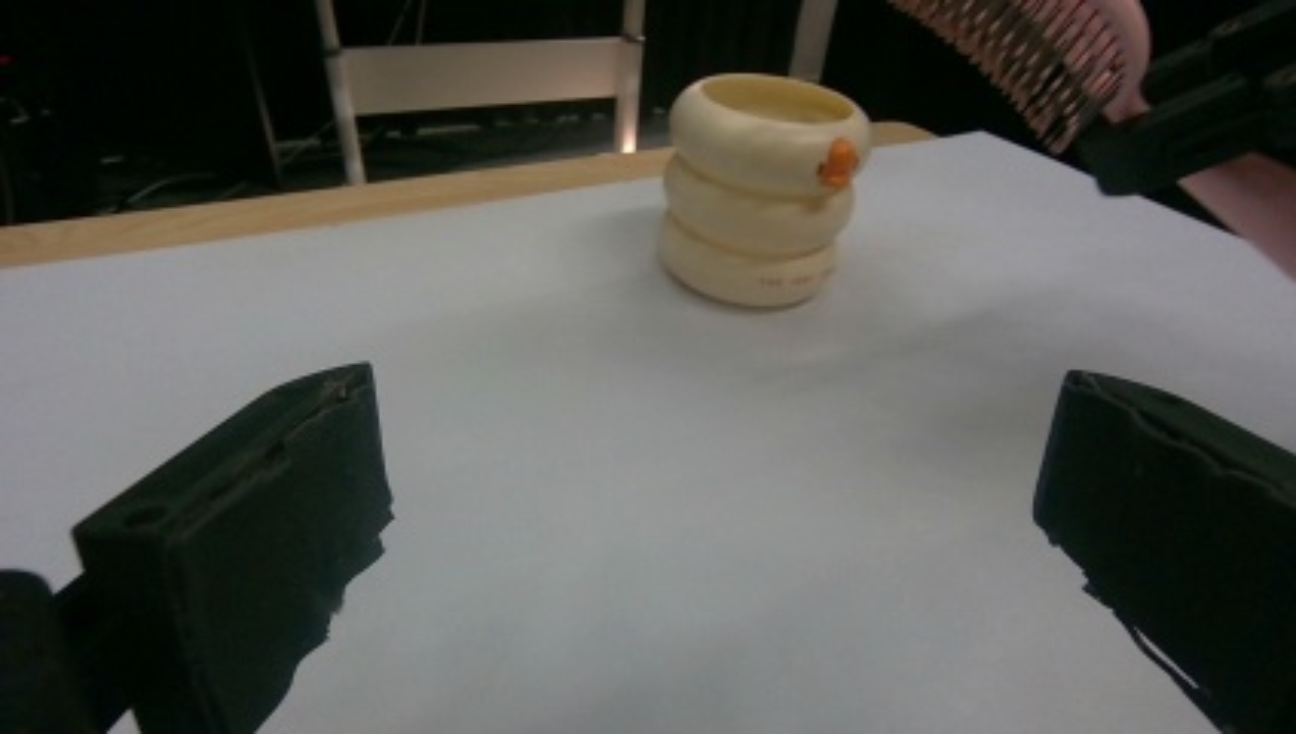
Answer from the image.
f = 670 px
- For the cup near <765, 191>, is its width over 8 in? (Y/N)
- N.
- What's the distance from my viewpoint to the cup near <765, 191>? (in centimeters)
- 31.6 cm.
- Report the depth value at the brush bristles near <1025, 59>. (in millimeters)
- 202 mm.
